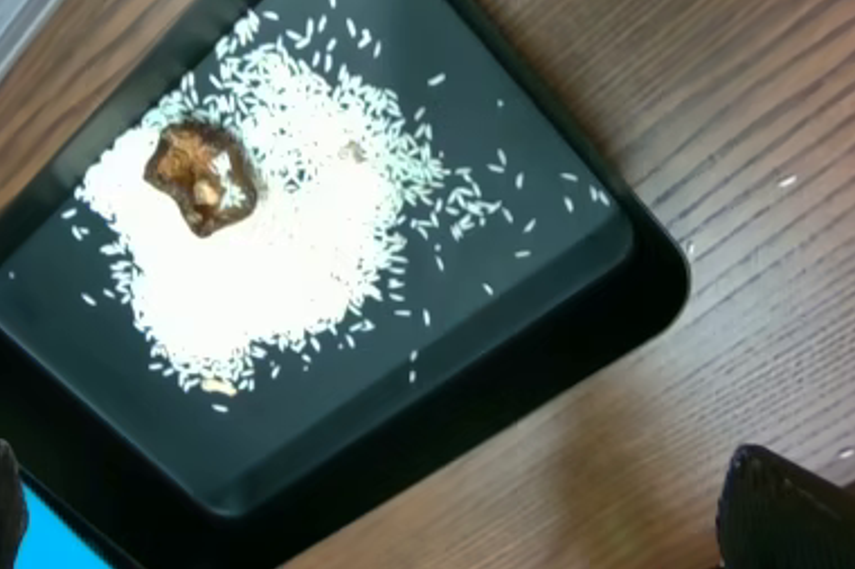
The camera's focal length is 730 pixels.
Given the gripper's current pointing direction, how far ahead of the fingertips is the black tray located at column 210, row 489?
19.9 centimeters.
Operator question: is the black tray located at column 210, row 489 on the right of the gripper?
Nope.
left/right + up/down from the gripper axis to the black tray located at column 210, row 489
Left: 7.9 centimeters; down: 20.1 centimeters.
